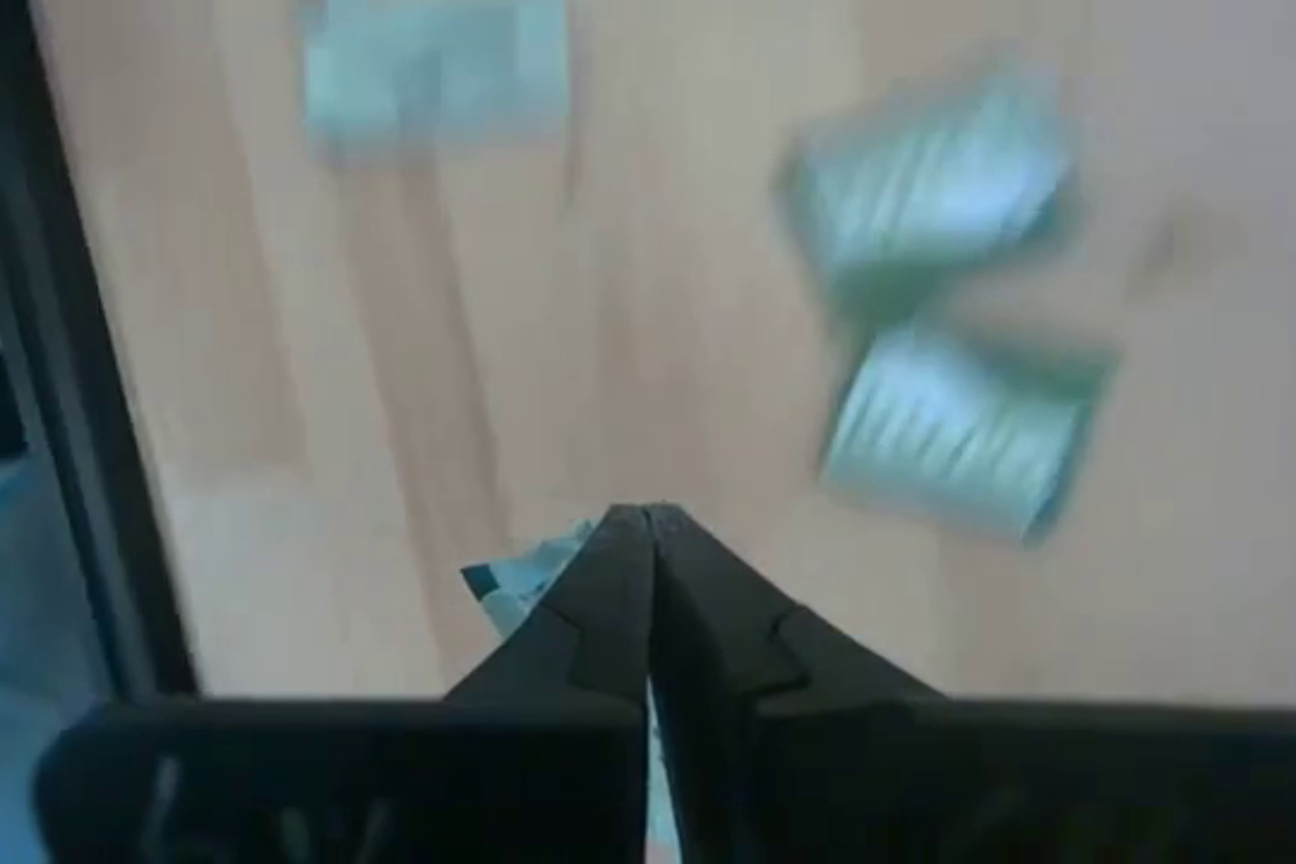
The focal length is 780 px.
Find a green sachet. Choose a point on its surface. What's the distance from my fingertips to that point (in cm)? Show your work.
Where the fingertips would meet: at (633, 561), depth ≈ 10.9 cm
Green sachet: at (968, 409), depth ≈ 16.0 cm
Forward = object depth - fingertip depth = 16.0 - 10.9 = 5.1 cm
Right of the fingertips ≈ 7.5 cm
Down from the fingertips ≈ -2.3 cm
Distance = √(forward² + right² + down²) = √(5.1² + 7.5² + (-2.3)²) = 9.4 cm
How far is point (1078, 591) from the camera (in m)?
0.17
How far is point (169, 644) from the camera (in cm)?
20.3
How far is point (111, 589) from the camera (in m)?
0.20
